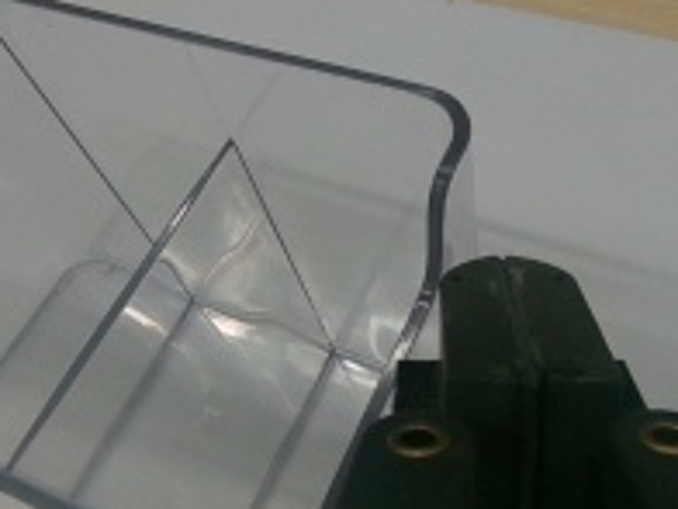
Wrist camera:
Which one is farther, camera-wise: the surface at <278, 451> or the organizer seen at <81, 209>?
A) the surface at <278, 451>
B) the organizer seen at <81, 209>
B
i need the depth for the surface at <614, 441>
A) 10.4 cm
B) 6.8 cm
B
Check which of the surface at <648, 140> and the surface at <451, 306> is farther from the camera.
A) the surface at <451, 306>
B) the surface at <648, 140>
B
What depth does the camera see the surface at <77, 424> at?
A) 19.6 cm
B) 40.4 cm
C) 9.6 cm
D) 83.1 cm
A
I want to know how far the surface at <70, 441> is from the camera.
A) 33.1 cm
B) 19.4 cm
B
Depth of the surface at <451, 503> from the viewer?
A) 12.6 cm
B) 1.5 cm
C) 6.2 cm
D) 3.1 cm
C
